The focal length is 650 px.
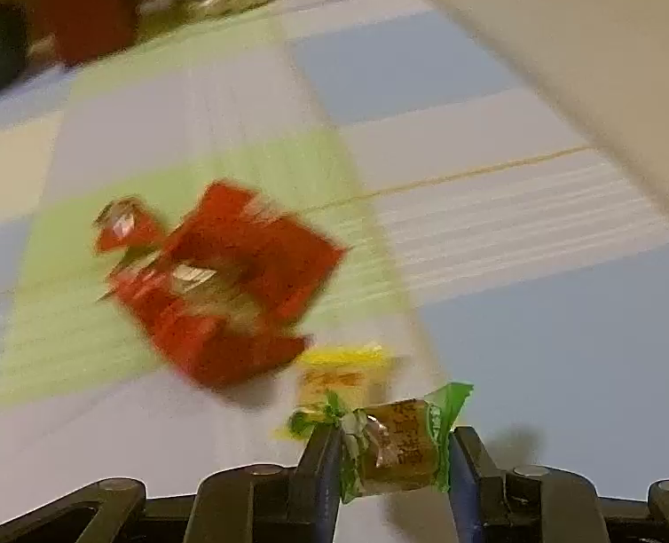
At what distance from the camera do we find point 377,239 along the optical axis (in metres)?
0.281

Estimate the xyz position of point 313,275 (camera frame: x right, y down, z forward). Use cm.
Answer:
(-0.8, 0.2, 26.3)

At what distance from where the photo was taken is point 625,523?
81 mm

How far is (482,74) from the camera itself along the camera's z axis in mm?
378

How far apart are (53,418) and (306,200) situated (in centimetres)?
15.1

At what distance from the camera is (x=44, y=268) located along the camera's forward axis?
0.314m

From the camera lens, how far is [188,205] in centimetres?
32.8

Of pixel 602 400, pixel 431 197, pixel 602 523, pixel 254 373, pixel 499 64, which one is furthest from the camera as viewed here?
pixel 499 64

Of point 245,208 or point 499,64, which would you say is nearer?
point 245,208

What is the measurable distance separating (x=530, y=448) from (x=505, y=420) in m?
0.013

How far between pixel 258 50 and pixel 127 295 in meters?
0.282

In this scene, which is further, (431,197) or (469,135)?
(469,135)

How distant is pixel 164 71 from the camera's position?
18.76 inches

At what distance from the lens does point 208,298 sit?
0.751 feet

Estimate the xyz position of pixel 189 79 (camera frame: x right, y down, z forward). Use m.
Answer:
(-0.105, -0.137, 0.454)

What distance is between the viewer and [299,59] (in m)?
0.443

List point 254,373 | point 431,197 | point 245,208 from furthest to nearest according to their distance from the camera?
point 431,197 → point 245,208 → point 254,373

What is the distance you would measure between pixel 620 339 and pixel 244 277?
0.457 ft

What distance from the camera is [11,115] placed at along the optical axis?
0.486 m

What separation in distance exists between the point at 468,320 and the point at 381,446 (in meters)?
0.110

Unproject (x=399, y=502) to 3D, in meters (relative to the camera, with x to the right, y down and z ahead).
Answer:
(0.019, 0.068, 0.187)

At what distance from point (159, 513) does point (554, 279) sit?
193 mm

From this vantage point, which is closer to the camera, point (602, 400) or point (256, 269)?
point (602, 400)
